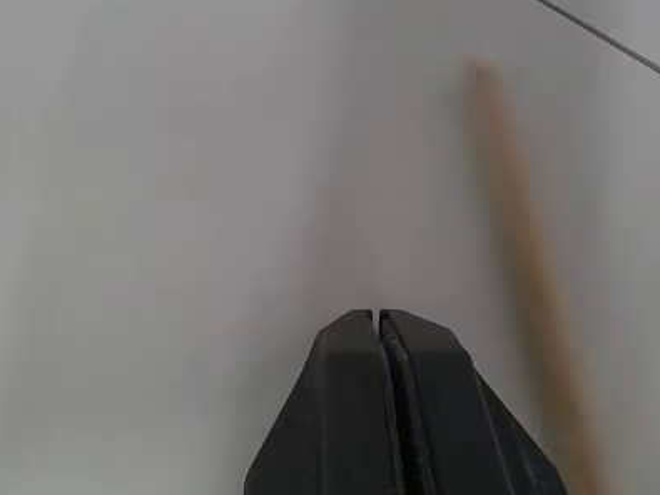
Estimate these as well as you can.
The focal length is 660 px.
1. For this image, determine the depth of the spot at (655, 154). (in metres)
Approx. 0.12 metres.
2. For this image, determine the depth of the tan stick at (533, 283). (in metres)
Approx. 0.11 metres.
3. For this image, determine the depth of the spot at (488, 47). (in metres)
Approx. 0.12 metres.
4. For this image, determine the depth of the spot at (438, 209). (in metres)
Approx. 0.11 metres.
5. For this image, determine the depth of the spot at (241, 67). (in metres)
Approx. 0.10 metres.
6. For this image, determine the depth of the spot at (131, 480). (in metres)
Approx. 0.09 metres.
